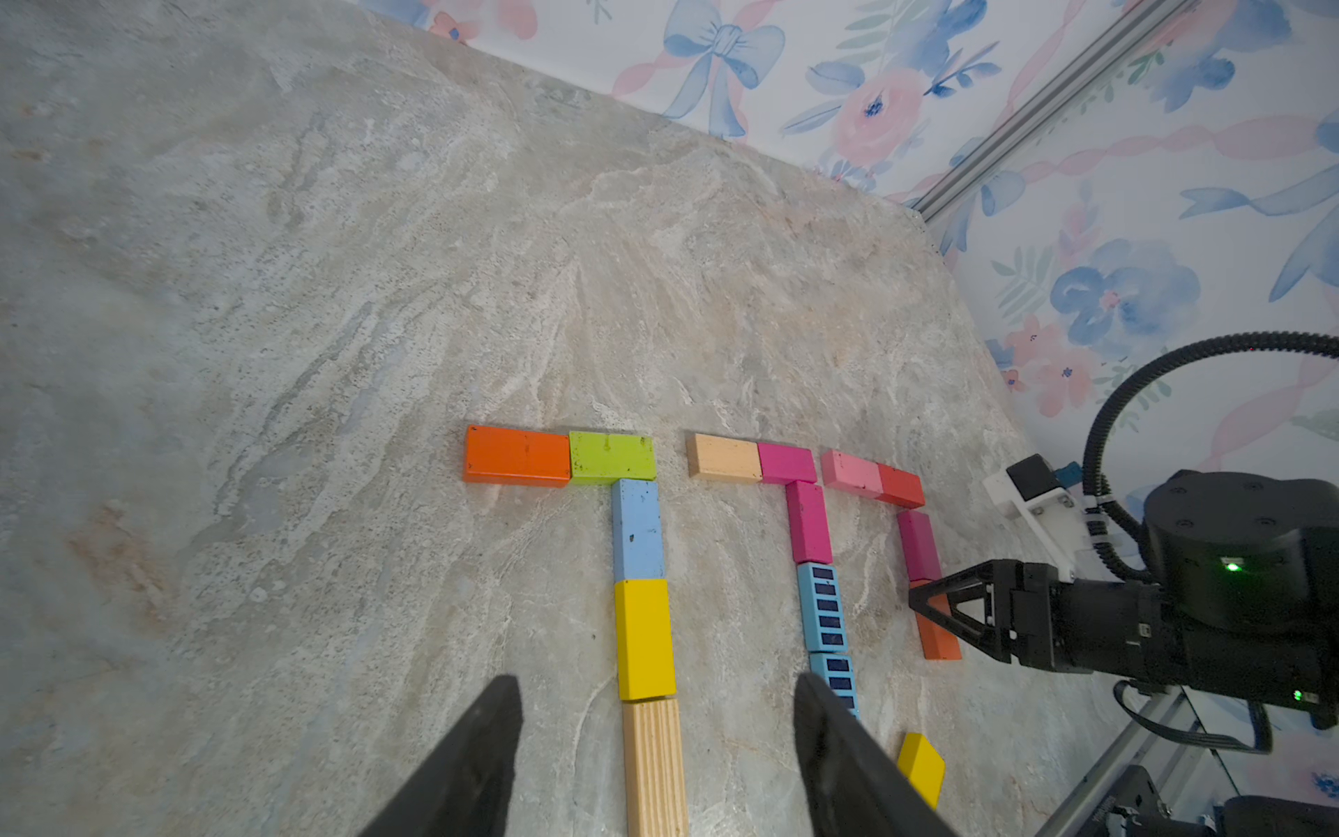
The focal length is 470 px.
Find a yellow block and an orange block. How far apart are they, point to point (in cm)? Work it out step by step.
Yellow block: pixel (639, 594), depth: about 28.4 cm
Orange block: pixel (513, 457), depth: about 28.0 cm
Offset across the image: about 10.8 cm
Depth offset = 28.4 - 28.0 = 0.4 cm
Total distance = sqrt(offset across the image^2 + depth offset^2) = sqrt(10.8^2 + 0.4^2) = 10.8 cm
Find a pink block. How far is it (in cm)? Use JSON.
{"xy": [811, 542], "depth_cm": 36.7}
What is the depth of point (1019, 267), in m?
0.727
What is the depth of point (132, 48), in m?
0.283
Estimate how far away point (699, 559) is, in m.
0.330
